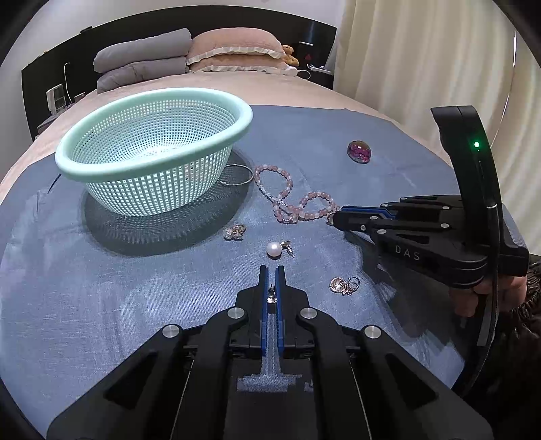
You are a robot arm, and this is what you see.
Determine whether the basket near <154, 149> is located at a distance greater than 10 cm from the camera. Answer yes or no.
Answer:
yes
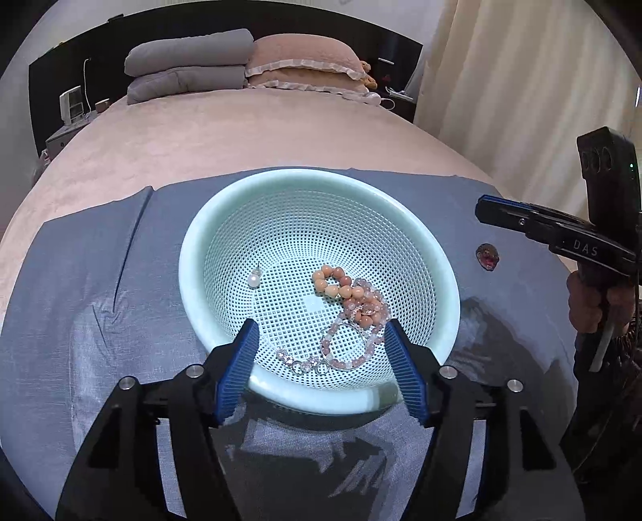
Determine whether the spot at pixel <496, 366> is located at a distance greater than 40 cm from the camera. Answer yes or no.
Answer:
no
